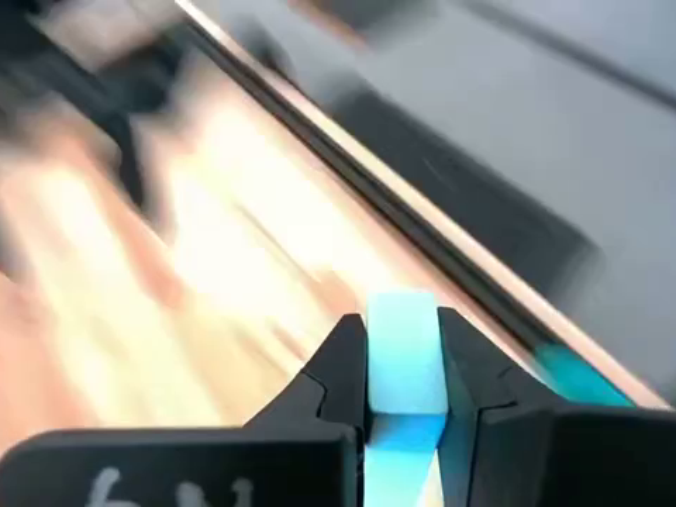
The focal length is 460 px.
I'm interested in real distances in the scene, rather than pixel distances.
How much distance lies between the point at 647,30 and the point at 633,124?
57.4cm

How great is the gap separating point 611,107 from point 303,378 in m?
2.002

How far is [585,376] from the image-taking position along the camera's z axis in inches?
13.67

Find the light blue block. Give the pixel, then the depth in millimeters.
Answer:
(402, 351), 87 millimeters

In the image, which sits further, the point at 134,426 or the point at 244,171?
the point at 244,171

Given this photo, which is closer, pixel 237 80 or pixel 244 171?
pixel 244 171

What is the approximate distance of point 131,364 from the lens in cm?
42.1

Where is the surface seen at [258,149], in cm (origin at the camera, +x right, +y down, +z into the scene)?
(-9.7, -12.5, 55.3)

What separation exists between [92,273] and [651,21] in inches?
92.68

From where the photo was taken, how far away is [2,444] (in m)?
0.395

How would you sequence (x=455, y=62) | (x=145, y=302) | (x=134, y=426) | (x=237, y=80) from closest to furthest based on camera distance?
(x=134, y=426) → (x=145, y=302) → (x=237, y=80) → (x=455, y=62)

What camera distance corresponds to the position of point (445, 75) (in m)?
1.910

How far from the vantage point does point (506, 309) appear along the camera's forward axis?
38.5cm

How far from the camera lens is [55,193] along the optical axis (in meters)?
0.565

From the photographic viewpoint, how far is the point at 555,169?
1564mm

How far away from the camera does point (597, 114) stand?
1.684 m

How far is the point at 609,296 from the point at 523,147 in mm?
626

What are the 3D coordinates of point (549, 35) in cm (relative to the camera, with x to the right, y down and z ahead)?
(91.3, -93.8, 195.5)
